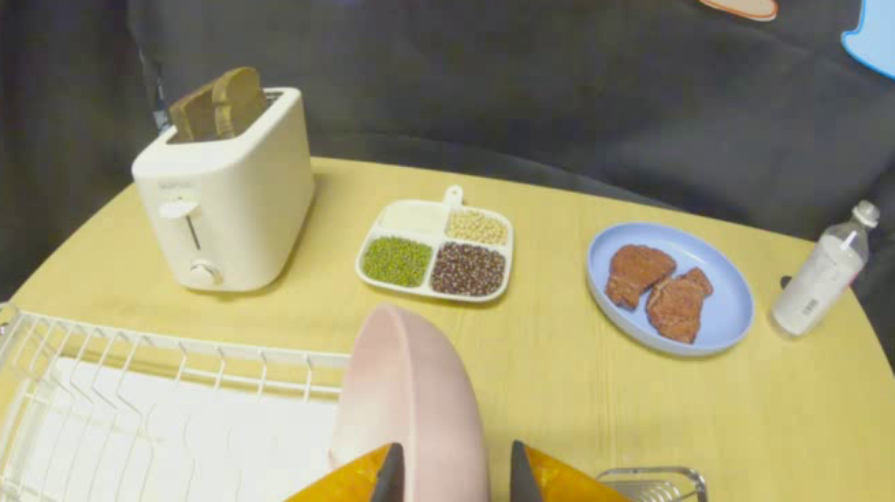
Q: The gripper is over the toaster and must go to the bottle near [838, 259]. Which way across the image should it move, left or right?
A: right
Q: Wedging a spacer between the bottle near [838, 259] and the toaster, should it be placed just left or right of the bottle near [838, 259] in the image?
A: left
